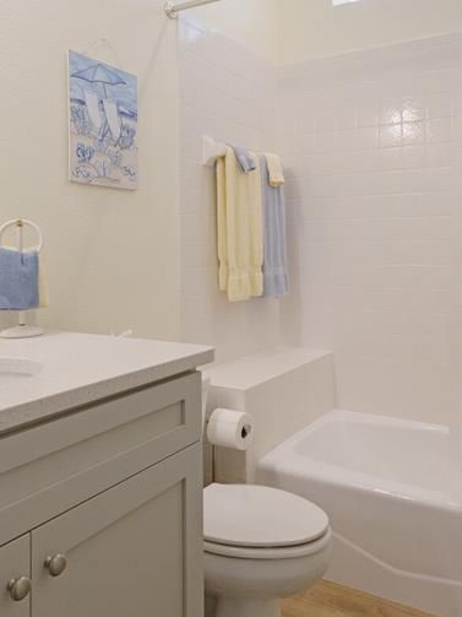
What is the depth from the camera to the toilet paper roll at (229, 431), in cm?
181.3
